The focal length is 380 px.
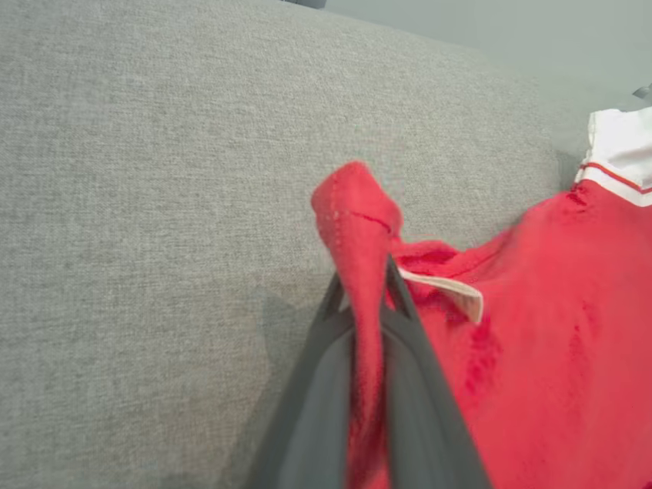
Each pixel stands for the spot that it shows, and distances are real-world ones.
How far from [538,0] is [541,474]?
81.7 centimetres

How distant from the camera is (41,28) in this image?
0.19 metres

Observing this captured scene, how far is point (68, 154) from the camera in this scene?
154 mm

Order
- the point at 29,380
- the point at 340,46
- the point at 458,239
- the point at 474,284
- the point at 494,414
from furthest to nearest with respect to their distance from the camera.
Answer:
the point at 340,46 → the point at 458,239 → the point at 474,284 → the point at 494,414 → the point at 29,380

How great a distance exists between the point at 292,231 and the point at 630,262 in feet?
0.69

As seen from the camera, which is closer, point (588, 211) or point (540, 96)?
point (588, 211)

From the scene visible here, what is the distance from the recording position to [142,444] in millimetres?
116

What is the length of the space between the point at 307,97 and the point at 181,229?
0.372ft

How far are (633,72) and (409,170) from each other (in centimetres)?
107.1

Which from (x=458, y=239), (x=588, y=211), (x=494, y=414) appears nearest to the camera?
(x=494, y=414)

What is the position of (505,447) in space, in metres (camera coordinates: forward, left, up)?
(0.135, -0.067, -0.077)

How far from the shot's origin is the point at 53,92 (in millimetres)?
167

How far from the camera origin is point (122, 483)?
11.0 cm

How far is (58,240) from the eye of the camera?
13.7 centimetres

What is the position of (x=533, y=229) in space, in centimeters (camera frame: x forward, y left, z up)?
(20.5, -11.8, 0.9)

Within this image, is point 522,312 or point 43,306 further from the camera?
point 522,312

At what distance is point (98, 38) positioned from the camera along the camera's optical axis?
194 mm

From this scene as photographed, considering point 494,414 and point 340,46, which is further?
point 340,46

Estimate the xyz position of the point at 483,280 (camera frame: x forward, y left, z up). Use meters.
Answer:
(0.175, -0.075, -0.017)

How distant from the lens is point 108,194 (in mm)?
151

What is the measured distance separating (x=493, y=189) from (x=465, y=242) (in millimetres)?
56

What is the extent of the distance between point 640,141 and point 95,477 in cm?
33.7

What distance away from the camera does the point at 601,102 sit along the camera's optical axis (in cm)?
40.7
